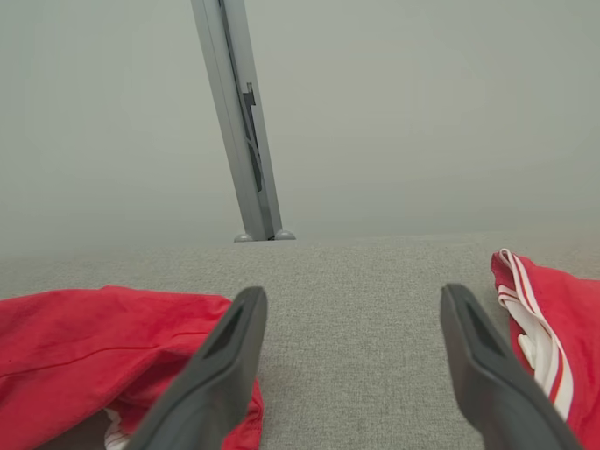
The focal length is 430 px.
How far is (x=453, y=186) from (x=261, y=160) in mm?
334

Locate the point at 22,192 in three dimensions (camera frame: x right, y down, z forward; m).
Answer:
(-0.523, -0.060, 0.881)

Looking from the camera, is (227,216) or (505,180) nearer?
(505,180)

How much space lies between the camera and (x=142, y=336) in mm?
247

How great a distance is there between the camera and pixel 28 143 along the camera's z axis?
0.83m

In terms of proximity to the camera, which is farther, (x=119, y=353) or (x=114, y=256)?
(x=114, y=256)

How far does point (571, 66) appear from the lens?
61.0 cm

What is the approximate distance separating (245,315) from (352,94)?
650 millimetres

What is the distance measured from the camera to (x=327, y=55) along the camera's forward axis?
679 millimetres

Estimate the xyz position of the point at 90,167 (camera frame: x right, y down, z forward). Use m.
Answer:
(-0.372, -0.100, 0.828)

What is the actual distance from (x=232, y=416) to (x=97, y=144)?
818 mm

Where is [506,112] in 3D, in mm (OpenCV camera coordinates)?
(320, -176, 657)

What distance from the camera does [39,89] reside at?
0.78 m

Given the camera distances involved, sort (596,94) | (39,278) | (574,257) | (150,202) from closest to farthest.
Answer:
(574,257), (39,278), (596,94), (150,202)

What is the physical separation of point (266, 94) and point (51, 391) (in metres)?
0.57

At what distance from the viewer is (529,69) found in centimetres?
62.5

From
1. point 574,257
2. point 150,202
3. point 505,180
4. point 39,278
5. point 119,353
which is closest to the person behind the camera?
point 119,353

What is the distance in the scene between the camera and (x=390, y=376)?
27.9 cm

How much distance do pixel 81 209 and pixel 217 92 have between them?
1.194ft

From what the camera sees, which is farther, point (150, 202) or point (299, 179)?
point (150, 202)

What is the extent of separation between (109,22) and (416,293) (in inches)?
24.95

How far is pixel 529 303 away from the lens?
277mm

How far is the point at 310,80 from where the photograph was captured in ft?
2.30
